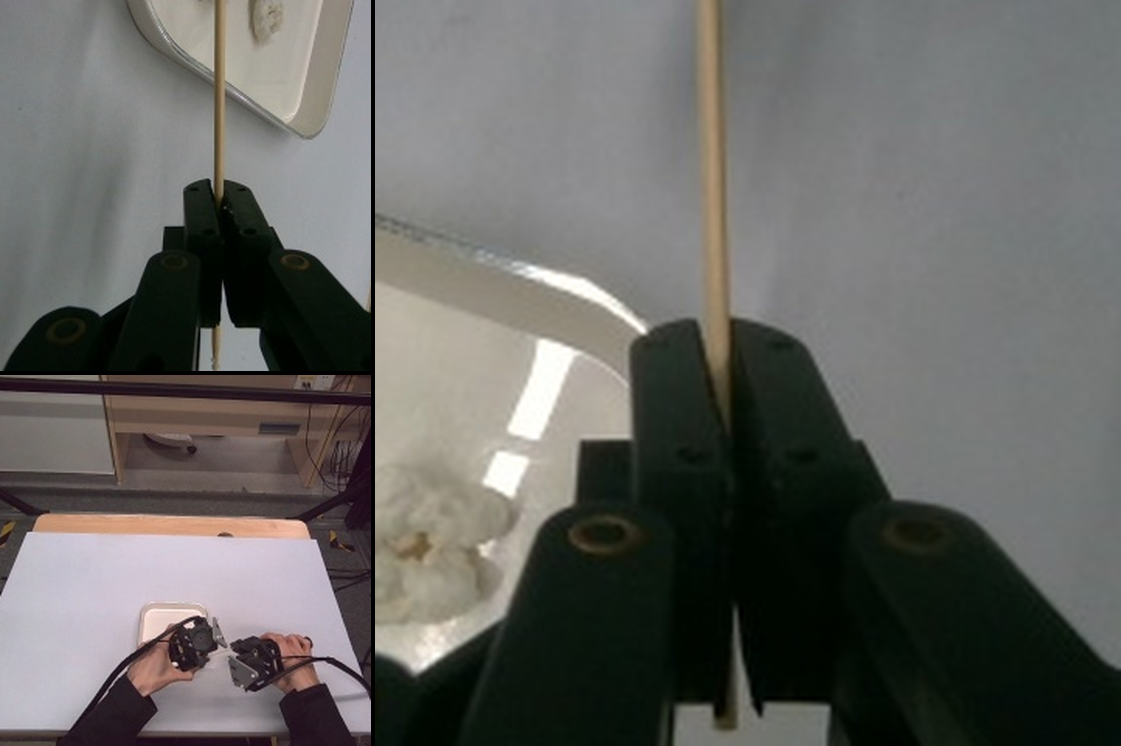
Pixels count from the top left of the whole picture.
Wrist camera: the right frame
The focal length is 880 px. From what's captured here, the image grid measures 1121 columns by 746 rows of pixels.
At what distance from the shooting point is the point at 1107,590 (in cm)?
14.6

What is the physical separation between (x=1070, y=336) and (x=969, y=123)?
0.128 ft

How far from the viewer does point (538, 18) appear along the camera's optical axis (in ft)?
0.496

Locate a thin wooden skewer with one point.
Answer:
(707, 119)

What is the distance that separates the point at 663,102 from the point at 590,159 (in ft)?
0.053

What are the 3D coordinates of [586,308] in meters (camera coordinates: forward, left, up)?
(0.130, 0.024, 0.010)

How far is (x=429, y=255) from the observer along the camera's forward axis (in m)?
0.131

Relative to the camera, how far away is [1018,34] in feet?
0.504

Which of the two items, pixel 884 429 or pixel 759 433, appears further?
pixel 884 429

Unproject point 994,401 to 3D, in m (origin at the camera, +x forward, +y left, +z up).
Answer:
(0.148, -0.039, -0.004)

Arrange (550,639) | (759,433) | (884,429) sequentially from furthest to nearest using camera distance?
(884,429) → (759,433) → (550,639)

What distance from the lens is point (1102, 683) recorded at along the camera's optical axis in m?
0.056

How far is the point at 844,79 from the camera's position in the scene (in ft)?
0.499

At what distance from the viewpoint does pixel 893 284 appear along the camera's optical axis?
149mm

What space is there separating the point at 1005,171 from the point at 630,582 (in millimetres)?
113

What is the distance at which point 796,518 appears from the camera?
0.074 m

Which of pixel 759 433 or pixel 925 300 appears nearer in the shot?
pixel 759 433

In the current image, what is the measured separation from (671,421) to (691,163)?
0.079m
